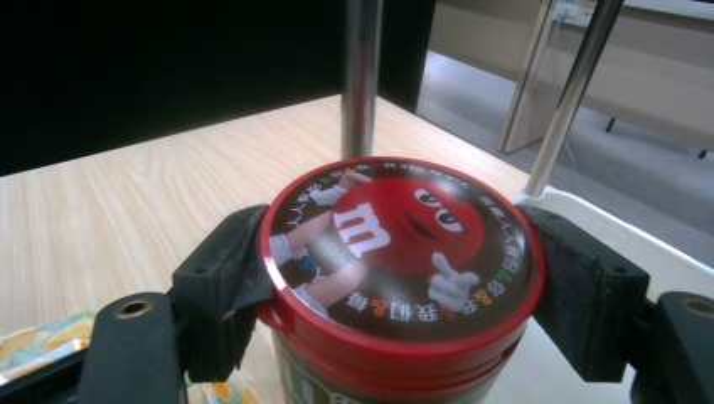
Compute the depth of point (182, 167) in camera coordinates.
Answer: 0.402 meters
Depth estimate for the red lid seen at (396, 244), please.
Answer: 0.076 meters
Give the 3D distance separating the red lid seen at (396, 244) and point (290, 135).
Answer: 0.413 meters
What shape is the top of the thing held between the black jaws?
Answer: It is round, like a disc.
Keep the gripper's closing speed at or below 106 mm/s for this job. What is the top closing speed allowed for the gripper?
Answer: 106 mm/s
What's the distance from my viewpoint to point (647, 356)?
Answer: 0.063 meters
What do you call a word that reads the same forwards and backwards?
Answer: A palindrome
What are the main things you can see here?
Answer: Candy container, gripper, table, metal poles, white tray
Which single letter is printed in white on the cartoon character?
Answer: m
